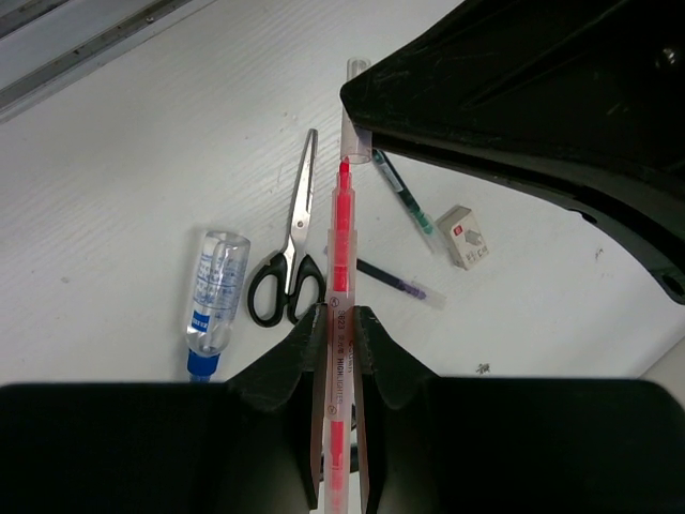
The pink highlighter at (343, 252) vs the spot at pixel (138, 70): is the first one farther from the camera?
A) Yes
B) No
B) No
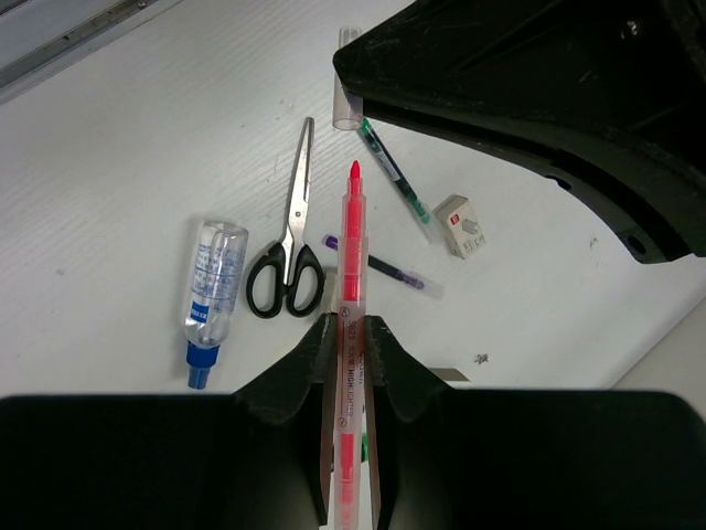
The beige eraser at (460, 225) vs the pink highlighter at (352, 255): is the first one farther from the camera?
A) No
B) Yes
B) Yes
